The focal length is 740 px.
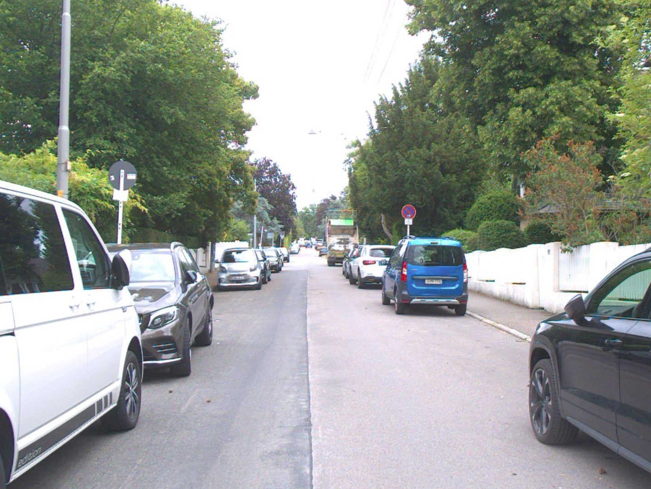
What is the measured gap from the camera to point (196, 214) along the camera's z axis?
112ft

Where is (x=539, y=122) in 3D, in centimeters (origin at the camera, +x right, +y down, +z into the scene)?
(726, -394, 2485)

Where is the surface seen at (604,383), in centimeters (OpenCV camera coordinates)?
(194, 92, 508)

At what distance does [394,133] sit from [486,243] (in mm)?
15464

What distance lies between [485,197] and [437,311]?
22166 millimetres

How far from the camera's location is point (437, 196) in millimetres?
41401

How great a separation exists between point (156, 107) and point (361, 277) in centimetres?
1039

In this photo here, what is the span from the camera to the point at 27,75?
20267 millimetres

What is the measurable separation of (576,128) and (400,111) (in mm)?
19108

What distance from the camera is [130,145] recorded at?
70.0 ft

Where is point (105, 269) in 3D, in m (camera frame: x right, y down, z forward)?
(-1.81, 0.20, 6.09)

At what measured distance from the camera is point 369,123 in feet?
153

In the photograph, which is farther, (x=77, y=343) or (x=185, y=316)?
(x=185, y=316)

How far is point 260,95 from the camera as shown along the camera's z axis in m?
33.4

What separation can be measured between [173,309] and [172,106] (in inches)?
544

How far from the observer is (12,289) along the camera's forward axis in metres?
3.95

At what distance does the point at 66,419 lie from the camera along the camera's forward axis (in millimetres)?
4682

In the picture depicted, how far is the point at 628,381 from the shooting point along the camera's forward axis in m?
4.63

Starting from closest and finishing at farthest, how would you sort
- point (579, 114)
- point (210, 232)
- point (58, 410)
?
point (58, 410), point (579, 114), point (210, 232)

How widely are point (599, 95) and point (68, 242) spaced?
2597 cm

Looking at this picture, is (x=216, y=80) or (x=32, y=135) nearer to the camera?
(x=216, y=80)

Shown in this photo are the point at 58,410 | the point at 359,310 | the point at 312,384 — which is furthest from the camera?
the point at 359,310
